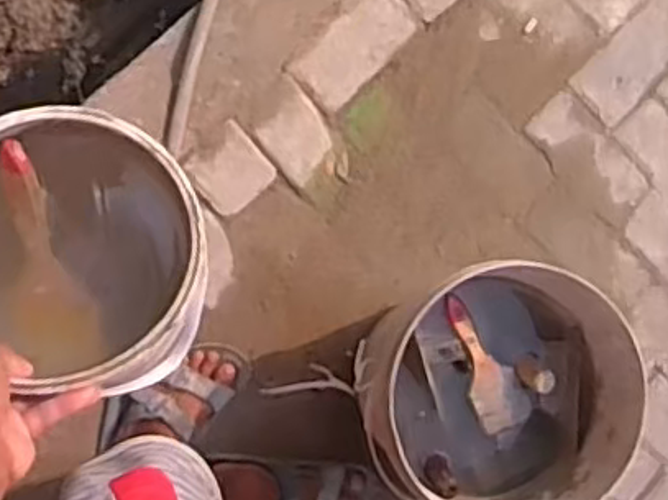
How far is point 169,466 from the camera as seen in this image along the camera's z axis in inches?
31.90

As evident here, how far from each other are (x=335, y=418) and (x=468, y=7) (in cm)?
63.3

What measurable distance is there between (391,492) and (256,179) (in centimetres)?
47.6

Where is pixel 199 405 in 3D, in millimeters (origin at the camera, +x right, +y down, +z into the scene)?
(-178, 208, 1276)

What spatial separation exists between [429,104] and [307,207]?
0.237m

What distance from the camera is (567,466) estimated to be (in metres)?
1.136

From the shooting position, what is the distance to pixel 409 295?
4.479 feet

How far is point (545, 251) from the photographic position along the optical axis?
1386 millimetres

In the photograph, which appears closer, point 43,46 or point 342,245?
point 342,245

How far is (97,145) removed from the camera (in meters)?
0.665

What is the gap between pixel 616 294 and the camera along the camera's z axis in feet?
4.568

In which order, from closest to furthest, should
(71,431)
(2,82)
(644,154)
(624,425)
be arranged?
(624,425) → (71,431) → (644,154) → (2,82)

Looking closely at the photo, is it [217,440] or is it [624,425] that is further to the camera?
[217,440]

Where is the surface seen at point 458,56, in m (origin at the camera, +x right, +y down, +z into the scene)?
(0.185, -0.287, 1.385)

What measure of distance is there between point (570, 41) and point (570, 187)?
0.727 ft

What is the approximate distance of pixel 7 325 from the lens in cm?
67.4

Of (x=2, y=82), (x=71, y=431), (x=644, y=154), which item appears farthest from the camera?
(x=2, y=82)

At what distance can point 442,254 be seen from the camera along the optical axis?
4.509 feet

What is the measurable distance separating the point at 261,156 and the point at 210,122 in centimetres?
8.4

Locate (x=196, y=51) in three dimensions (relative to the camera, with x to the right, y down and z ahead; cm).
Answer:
(-18.4, -26.6, 127.9)

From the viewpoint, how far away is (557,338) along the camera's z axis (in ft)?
3.881

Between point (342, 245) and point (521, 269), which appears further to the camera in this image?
point (342, 245)

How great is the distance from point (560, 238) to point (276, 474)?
0.534 m
